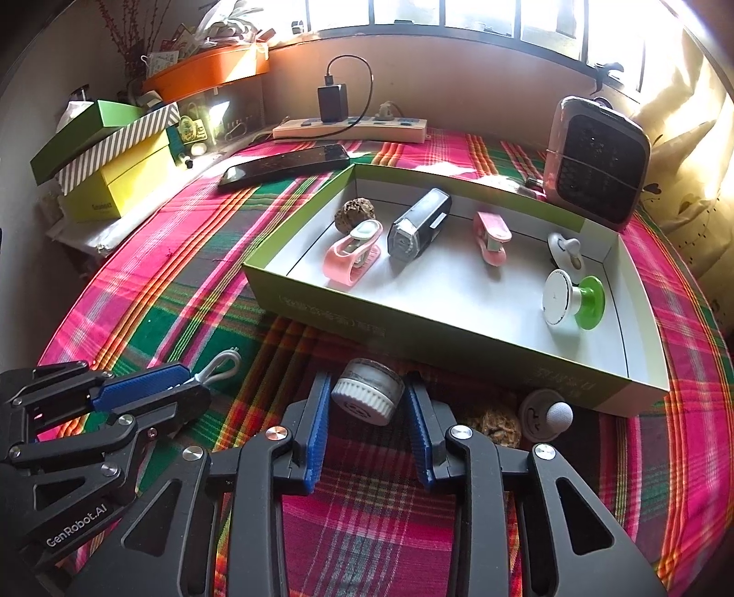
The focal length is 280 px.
How wide is the small white ribbed-lid jar seen at [368, 390], so I know how far to open the claw?
2.5 cm

Tell me how far into the scene the small white ribbed-lid jar seen at [368, 390] sits, measured from the camera.
10.2 cm

Calculate the distance from the pink clip seen at [493, 233] to the green-edged box seen at [447, 309].
6.1 cm

